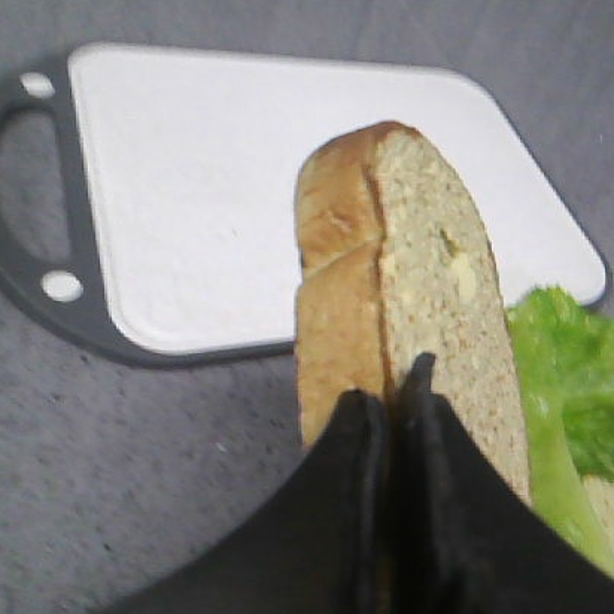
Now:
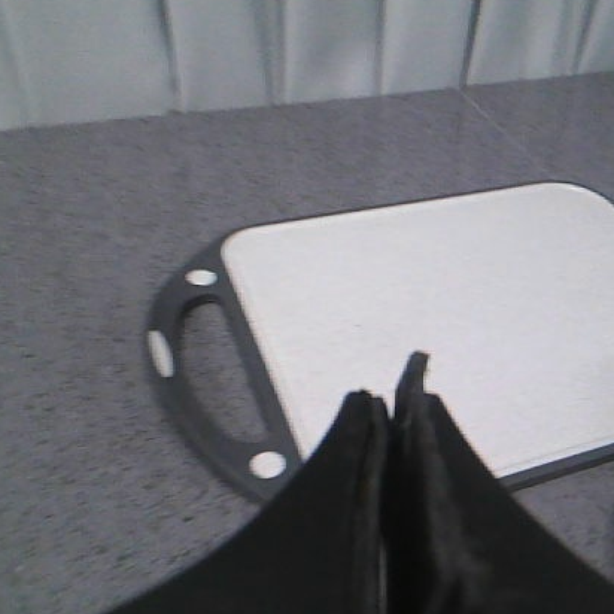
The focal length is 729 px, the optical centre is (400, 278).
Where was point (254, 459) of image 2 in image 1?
[47, 279]
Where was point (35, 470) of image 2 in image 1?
out of view
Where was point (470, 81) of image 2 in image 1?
out of view
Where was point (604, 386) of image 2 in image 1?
hidden
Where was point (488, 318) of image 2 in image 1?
hidden
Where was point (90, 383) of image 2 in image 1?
out of view
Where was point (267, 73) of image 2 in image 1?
out of view
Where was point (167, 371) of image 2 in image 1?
out of view
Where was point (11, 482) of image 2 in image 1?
out of view
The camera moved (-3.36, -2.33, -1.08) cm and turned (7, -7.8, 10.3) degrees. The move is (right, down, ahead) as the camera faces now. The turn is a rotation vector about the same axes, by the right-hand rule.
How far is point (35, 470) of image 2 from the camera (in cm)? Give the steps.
In image 1: out of view, so can't triangulate
Depth by eye ≈ 34.7 cm
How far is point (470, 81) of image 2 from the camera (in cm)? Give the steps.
In image 1: out of view, so can't triangulate
Depth by eye ≈ 73.8 cm
